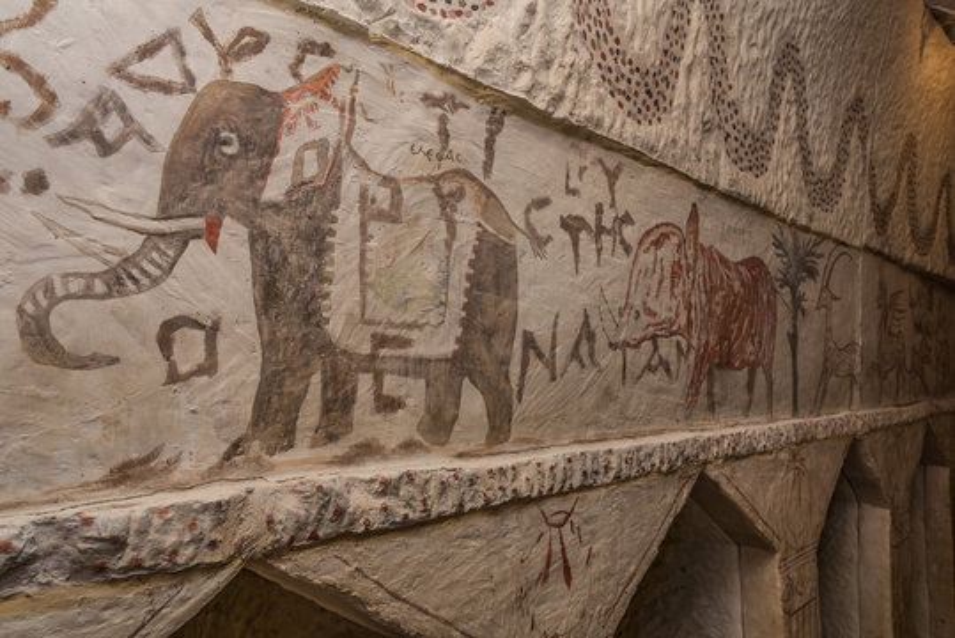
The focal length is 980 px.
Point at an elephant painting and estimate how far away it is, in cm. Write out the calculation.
Location: (310, 261)
Edge pixels: (66, 201), (512, 335)
Size in pixels = sqrt((512 - 66)^2 + (335 - 201)^2) = 466 px
Actual size: about 70.0 cm
Depth = focal length * actual size / size in pixels = 980 * 70.0 / 466 = 147.2 cm
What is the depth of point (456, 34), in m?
1.675
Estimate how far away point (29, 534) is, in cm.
118.3
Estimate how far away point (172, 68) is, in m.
1.347
